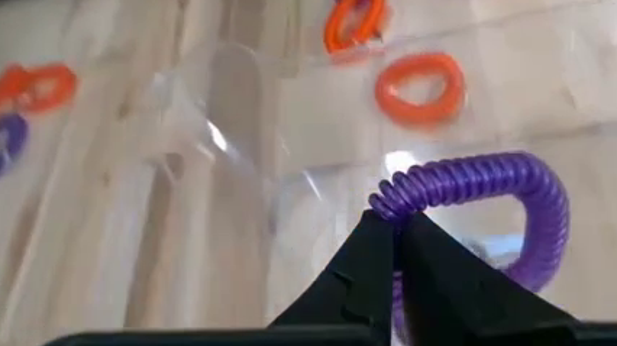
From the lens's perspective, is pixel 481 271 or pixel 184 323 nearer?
pixel 481 271

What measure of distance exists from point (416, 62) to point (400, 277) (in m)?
0.222

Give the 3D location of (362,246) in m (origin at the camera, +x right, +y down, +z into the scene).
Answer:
(0.010, 0.013, 0.084)

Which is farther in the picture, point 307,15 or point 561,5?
point 307,15

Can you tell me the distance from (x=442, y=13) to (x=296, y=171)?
5.66 inches

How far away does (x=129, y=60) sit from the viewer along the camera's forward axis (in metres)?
0.390

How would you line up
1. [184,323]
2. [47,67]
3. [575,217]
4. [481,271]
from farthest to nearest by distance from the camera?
[47,67]
[184,323]
[575,217]
[481,271]

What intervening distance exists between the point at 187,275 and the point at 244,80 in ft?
0.454

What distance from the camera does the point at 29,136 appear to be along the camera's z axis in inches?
15.16

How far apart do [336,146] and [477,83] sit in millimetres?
92

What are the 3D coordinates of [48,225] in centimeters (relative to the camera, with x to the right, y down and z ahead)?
(-17.4, 3.5, 33.6)

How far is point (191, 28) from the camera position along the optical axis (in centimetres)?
38.3

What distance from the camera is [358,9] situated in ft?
1.073

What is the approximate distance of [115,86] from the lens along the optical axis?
381 millimetres

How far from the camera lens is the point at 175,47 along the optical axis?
37.8cm

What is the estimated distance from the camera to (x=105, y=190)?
33.4 centimetres

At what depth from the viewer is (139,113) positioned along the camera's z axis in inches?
14.04
